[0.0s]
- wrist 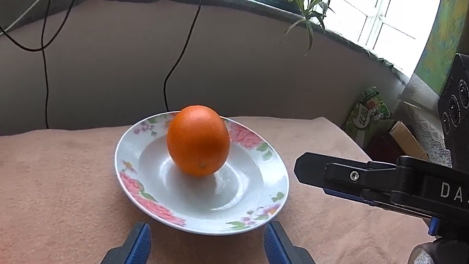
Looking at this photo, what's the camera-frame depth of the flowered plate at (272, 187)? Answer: About 239 mm
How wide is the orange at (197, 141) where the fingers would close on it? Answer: About 60 mm
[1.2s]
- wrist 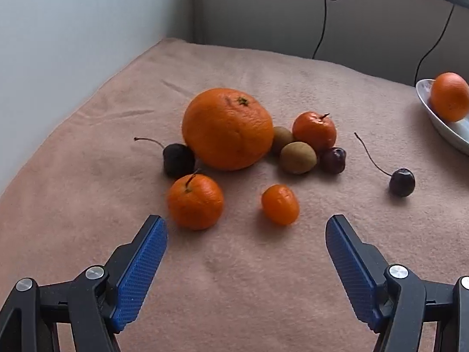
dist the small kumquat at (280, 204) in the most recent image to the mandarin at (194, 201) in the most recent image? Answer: About 56 mm
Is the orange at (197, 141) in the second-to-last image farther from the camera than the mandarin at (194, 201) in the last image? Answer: Yes
